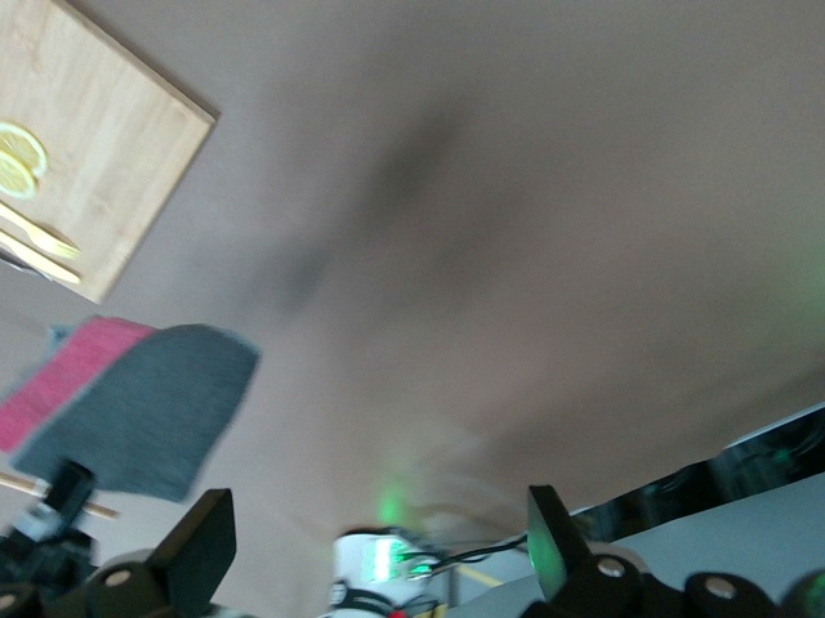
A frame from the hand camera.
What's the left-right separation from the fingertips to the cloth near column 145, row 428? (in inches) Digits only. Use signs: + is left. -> 7.5
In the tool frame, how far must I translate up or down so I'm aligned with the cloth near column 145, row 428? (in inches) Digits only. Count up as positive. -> -2.1
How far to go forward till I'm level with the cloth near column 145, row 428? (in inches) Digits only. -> 8.2
